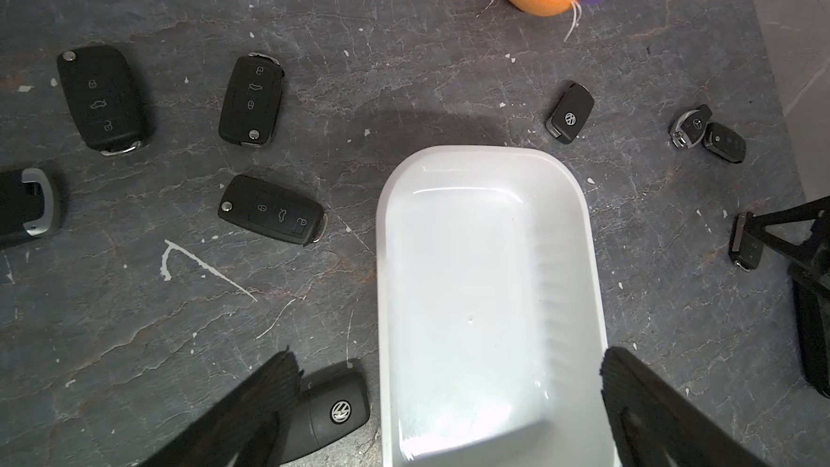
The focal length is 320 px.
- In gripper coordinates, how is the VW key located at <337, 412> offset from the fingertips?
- left 7.6cm; down 13.0cm; forward 6.5cm
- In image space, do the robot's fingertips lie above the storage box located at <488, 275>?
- no
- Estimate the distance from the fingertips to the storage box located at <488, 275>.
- 18.4cm
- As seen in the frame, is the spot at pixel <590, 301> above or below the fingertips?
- above
